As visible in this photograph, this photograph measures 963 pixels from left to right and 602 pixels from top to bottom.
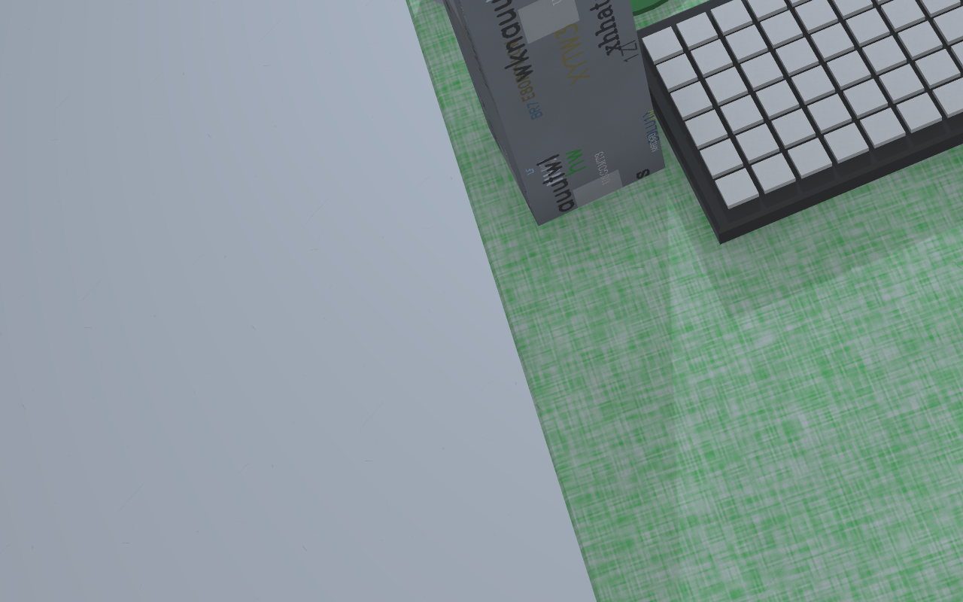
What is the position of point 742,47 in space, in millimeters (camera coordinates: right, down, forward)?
(131, -127, 900)

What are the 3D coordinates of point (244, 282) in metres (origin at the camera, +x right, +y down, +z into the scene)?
(-0.217, -0.017, 1.644)

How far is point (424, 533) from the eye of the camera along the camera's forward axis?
1491 millimetres

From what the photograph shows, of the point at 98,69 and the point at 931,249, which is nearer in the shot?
the point at 931,249

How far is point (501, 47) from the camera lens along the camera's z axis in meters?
0.770

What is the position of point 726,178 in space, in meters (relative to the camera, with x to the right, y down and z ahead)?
(0.119, -0.059, 0.867)

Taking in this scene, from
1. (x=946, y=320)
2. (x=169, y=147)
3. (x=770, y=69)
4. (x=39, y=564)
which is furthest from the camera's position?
(x=169, y=147)

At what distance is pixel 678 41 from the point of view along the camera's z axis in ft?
2.986

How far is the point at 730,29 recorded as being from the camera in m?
0.908

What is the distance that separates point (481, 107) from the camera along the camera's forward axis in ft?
3.073

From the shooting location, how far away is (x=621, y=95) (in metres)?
0.832

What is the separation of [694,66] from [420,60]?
84.2 cm

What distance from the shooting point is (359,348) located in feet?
5.206

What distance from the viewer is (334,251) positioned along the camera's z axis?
5.381 feet

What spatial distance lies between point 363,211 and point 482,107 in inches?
29.83

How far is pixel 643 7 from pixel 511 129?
15.9 cm

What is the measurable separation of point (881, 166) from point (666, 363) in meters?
0.141

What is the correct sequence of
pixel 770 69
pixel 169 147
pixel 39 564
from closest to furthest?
pixel 770 69 → pixel 39 564 → pixel 169 147

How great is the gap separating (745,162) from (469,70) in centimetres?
14.2

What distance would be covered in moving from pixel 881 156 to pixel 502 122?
0.188 metres

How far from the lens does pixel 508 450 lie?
1.511 metres

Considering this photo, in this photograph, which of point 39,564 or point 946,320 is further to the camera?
point 39,564

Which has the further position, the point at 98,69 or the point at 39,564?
the point at 98,69
